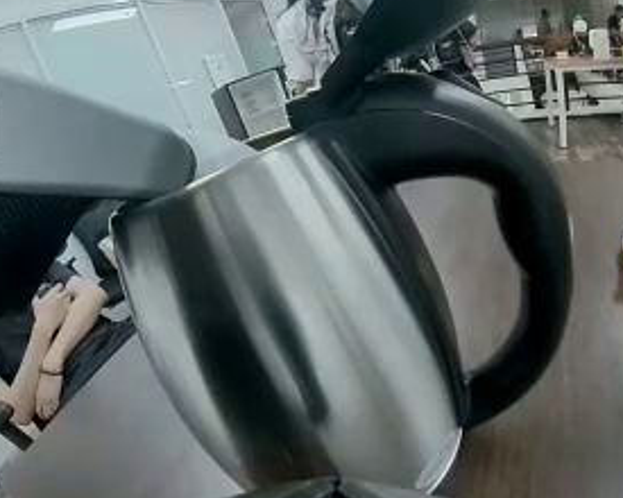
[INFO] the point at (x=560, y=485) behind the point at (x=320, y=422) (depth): 0.028 m.
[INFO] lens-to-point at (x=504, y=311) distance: 0.281 m.
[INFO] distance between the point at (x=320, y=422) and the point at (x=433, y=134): 0.111 m.
